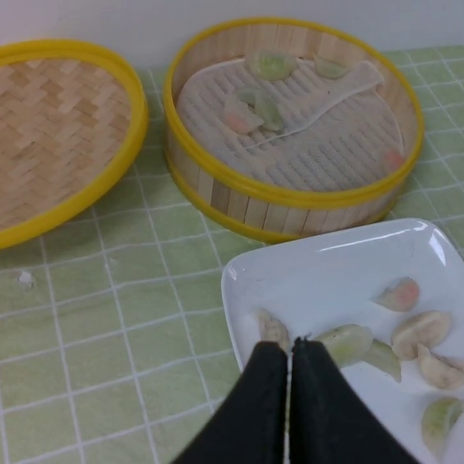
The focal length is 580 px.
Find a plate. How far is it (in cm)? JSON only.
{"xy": [315, 278], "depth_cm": 52.3}
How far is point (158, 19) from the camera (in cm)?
62.1
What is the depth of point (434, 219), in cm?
60.1
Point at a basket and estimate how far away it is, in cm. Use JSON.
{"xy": [274, 213], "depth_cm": 51.3}
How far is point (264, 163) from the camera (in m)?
0.562
